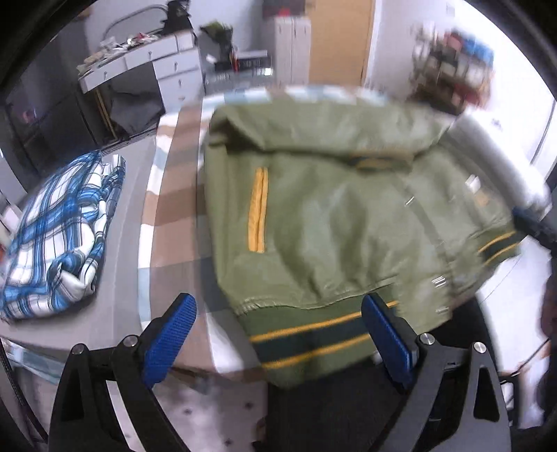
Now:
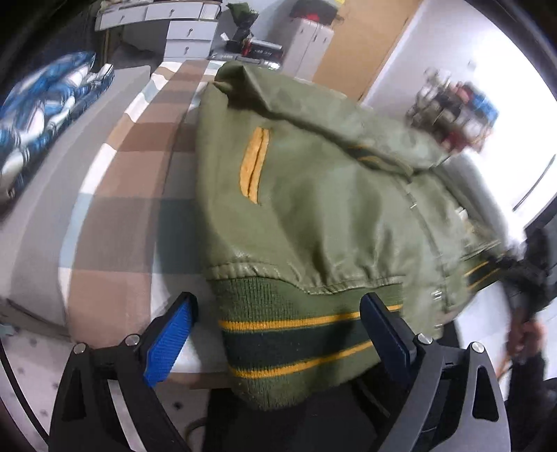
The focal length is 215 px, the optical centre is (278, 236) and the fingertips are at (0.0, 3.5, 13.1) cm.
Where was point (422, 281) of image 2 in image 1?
[420, 274]
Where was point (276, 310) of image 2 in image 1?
[282, 325]
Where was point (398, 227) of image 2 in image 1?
[387, 233]
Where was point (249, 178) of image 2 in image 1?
[256, 228]
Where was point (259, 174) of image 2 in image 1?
[263, 221]
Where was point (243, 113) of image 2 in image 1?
[244, 157]
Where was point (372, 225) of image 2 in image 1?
[357, 243]
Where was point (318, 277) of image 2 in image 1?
[315, 297]
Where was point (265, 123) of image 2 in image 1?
[264, 162]
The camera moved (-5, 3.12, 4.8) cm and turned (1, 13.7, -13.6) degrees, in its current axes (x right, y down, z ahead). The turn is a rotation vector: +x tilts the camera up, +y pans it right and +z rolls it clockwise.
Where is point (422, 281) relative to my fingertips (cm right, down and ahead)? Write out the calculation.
Match in image 1: (420, 274)
Lens distortion: large, but it has little effect on this depth
Corrected for the turn = (420, 274) rotated by (-1, -13.7, 13.6) degrees = (345, 297)
Disparity in x = 345 - 422 = -77 px
Pixels from centre = 345 - 278 = 67 px
Depth = (focal length * move right - pixels from centre * move ahead) / disparity = (215 * (-5) - 67 * 4.8) / (-77) = (-1075 - 321.6) / (-77) = -1396.6 / (-77) = 18.1 cm
Right of the camera ~ 14.6 cm
Down from the camera ~ 4.5 cm
From the fingertips = (right, down, depth) - fingertips = (14.6, 4.5, 18.1) - (0.0, 3.5, 13.1) = (14.6, 1.0, 5.0) cm
Between the fingers? no
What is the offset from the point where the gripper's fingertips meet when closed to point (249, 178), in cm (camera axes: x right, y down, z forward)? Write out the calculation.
Match in image 1: (256, 228)
Lens distortion: small
Corrected for the turn = (256, 228) rotated by (-1, -13.7, 13.6) degrees = (204, 220)
Disparity in x = 204 - 249 = -45 px
Pixels from centre = 204 - 278 = -74 px
Depth = (focal length * move right - pixels from centre * move ahead) / disparity = (215 * (-5) - (-74) * 4.8) / (-45) = (-1075 - (-355.2)) / (-45) = -719.8 / (-45) = 16.0 cm
Right of the camera ~ -2.3 cm
Down from the camera ~ -4.5 cm
From the fingertips = (right, down, depth) - fingertips = (-2.3, -4.5, 16.0) - (0.0, 3.5, 13.1) = (-2.3, -8.0, 2.9) cm
Between the fingers? no
